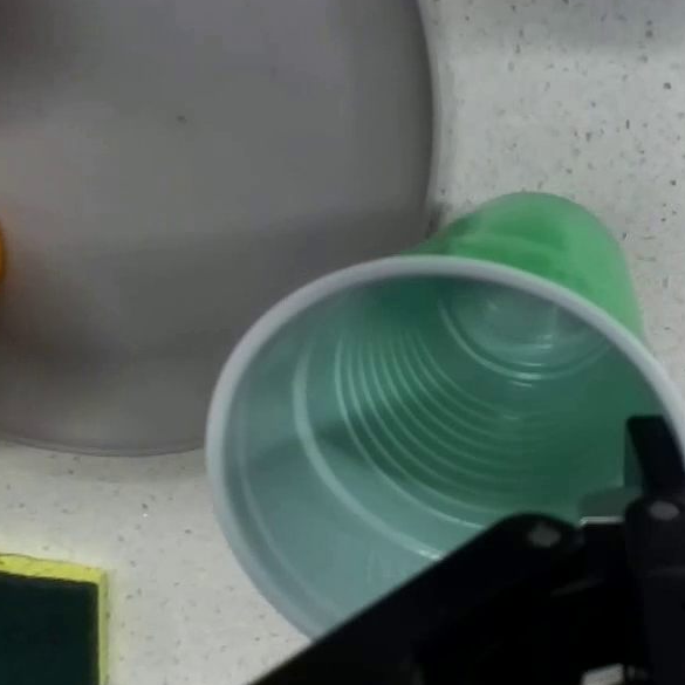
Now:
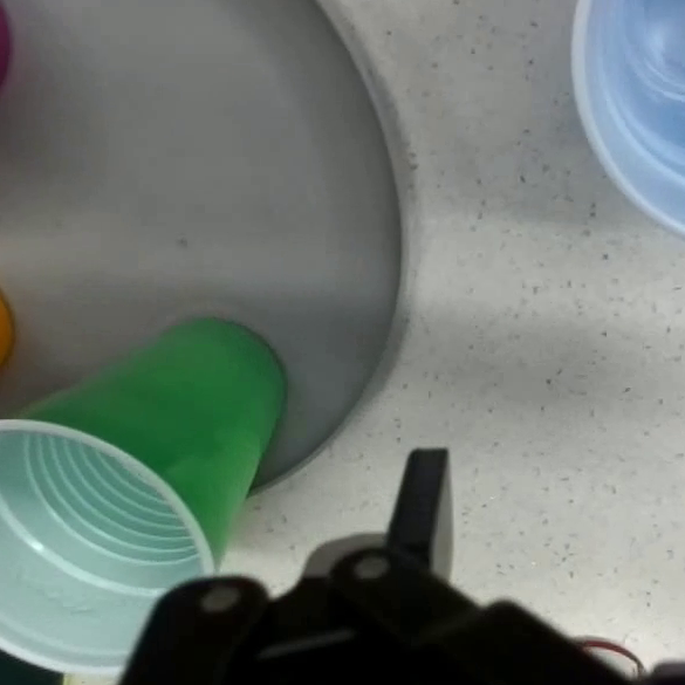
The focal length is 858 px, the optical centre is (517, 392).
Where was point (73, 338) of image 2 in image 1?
[72, 252]
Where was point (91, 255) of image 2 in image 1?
[83, 148]
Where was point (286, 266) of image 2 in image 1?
[302, 137]
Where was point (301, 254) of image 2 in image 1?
[318, 120]
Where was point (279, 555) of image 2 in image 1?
hidden
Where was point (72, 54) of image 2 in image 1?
out of view
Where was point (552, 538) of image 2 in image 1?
hidden
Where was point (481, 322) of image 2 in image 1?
[530, 183]
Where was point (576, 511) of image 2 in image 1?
hidden
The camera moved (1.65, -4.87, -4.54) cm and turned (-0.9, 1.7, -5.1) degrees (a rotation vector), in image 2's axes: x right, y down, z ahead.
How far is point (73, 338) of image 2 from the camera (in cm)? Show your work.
Same point in image 1: (72, 252)
Lens distortion: small
With the camera's turn undone = (72, 252) rotated by (0.9, -1.7, 5.1) degrees = (53, 195)
Parallax in y = 195 - 338 = -143 px
Pixels from centre = 195 - 392 = -197 px
Depth = (focal length * move down - pixels from centre * move ahead) / parallax = (858 * (-4.87) - (-197) * (-4.54)) / (-143) = (-4178.46 - 894.38) / (-143) = -5072.84 / (-143) = 35.5 cm
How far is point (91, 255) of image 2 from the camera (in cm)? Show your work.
Same point in image 1: (83, 148)
Lens distortion: small
With the camera's turn undone = (83, 148) rotated by (0.9, -1.7, 5.1) degrees = (73, 90)
Parallax in y = 90 - 255 = -165 px
Pixels from centre = 90 - 392 = -302 px
Depth = (focal length * move down - pixels from centre * move ahead) / parallax = (858 * (-4.87) - (-302) * (-4.54)) / (-165) = (-4178.46 - 1371.08) / (-165) = -5549.54 / (-165) = 33.6 cm
